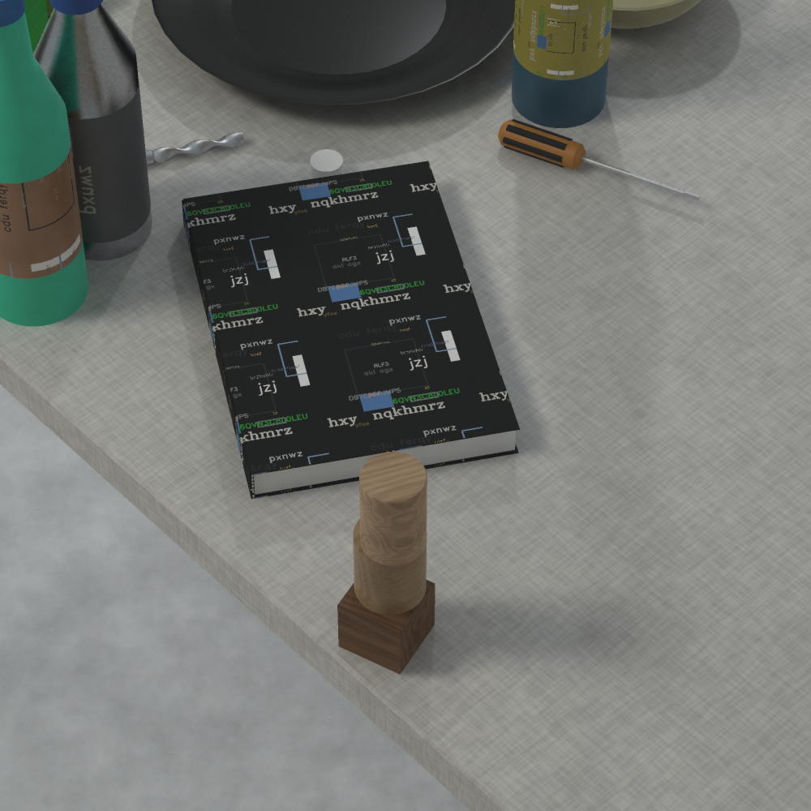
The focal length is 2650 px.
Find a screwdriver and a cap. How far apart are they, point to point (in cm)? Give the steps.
Screwdriver: at (562, 151), depth ≈ 163.3 cm
Cap: at (326, 164), depth ≈ 162.4 cm
Gap across the image ≈ 14.5 cm
Depth gap = 163.3 - 162.4 = 0.9 cm
Straight-line distance = √(gap across the image² + depth gap²) = √(14.5² + 0.9²) = 14.5 cm
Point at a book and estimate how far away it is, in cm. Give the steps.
Pixel: (345, 328)
Edge pixels: (216, 358), (474, 295)
Apparent span = √((474 - 216)² + (358 - 295)²) = 266 px
Actual span ≈ 15.5 cm
Distance from the camera = focal length × actual span / apparent span = 2650 × 15.5 / 266 = 154.4 cm
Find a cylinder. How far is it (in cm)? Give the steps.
Pixel: (393, 508)
Edge pixels: (393, 452), (393, 565)
Apparent span = 565 - 452 = 113 px
Actual span ≈ 5.9 cm
Distance from the camera = focal length × actual span / apparent span = 2650 × 5.9 / 113 = 138.4 cm
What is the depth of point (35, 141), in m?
1.452
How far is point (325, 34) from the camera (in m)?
1.723
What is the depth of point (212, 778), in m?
2.272
